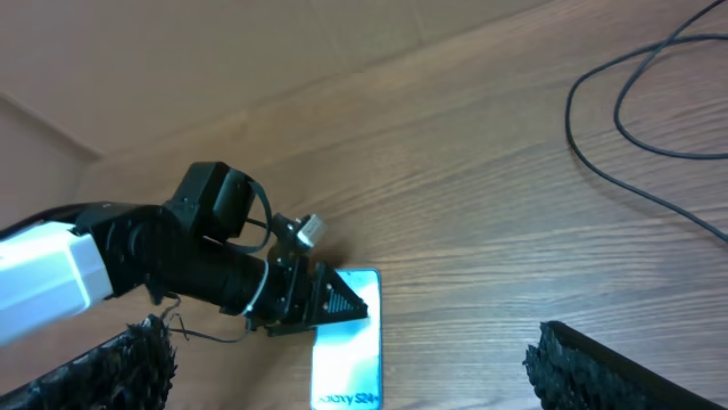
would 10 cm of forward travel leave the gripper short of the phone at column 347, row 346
yes

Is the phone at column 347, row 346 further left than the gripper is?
yes

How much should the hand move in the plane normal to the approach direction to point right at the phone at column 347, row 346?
left: 1.7 cm and down: 26.4 cm

